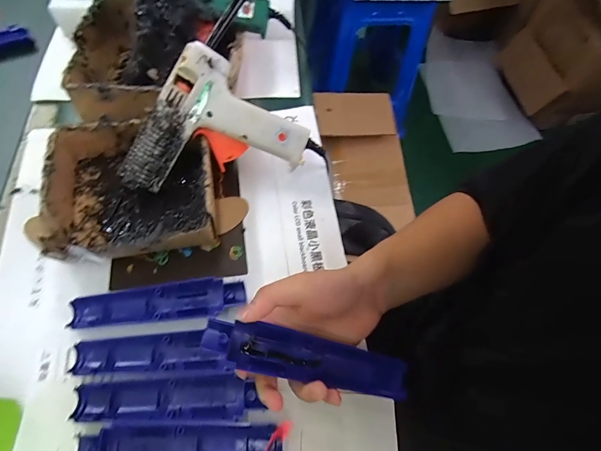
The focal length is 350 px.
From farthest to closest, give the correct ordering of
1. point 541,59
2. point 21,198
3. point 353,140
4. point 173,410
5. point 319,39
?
point 541,59
point 319,39
point 353,140
point 21,198
point 173,410

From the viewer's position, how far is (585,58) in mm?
1158

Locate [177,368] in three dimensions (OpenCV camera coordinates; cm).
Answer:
(-11.3, 13.1, 31.2)

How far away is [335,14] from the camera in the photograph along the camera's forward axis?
1.014m

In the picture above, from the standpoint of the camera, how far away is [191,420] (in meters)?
0.292

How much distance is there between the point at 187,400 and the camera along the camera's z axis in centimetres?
30.7

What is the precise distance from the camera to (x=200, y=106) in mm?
371

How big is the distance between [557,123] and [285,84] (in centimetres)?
125.7

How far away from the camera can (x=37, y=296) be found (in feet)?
1.140

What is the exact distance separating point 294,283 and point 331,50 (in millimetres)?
1076

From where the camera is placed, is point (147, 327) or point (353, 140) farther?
point (353, 140)

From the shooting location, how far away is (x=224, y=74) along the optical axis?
14.60 inches

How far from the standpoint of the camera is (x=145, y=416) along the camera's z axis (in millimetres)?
293

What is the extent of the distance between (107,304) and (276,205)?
20.7 cm

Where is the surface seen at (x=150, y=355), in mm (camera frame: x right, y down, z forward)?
(-143, 125, 325)

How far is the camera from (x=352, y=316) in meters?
0.293

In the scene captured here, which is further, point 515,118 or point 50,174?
point 515,118

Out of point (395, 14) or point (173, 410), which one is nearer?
point (173, 410)

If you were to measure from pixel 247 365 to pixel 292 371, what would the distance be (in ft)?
0.118

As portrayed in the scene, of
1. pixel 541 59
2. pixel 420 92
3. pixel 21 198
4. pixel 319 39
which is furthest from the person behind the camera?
pixel 420 92

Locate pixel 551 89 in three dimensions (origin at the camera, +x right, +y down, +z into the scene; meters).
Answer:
(0.876, -0.474, 1.261)

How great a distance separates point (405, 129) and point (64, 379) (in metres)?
1.355

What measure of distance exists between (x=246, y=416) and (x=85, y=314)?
0.186 metres
